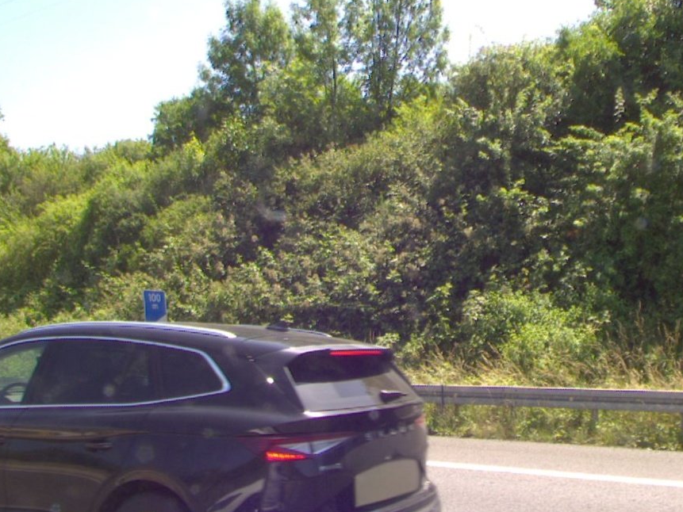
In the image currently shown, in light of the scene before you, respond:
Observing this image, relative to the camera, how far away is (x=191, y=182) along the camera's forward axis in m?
26.7

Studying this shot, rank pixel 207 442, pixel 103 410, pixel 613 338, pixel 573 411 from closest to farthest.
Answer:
1. pixel 207 442
2. pixel 103 410
3. pixel 573 411
4. pixel 613 338

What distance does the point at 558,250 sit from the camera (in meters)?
16.8

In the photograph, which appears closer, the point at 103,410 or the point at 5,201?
the point at 103,410

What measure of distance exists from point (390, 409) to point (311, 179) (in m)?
18.7

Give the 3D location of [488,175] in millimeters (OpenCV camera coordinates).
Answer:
(3570, -1870, 19230)

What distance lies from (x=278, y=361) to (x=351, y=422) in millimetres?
489

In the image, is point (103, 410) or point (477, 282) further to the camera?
point (477, 282)

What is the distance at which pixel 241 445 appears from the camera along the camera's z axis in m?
3.67

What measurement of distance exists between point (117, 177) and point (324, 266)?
1312 cm

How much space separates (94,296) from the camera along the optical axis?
2506 centimetres

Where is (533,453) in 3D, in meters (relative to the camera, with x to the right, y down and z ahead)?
(2.67, 2.63, 10.56)

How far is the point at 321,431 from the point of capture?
367 cm

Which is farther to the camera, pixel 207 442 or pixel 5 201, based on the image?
pixel 5 201

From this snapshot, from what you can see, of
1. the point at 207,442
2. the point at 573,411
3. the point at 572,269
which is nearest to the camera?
the point at 207,442

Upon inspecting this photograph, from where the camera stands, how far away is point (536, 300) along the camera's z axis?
16.0m

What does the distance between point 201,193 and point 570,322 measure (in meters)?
15.2

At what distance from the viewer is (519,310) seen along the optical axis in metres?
15.3

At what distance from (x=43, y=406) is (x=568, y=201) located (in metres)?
15.3

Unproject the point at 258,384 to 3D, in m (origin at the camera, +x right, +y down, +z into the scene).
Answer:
(-0.42, 0.63, 3.92)

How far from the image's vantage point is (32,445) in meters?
4.38

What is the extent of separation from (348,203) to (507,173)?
15.3 feet

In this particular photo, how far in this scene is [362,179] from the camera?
2175 centimetres
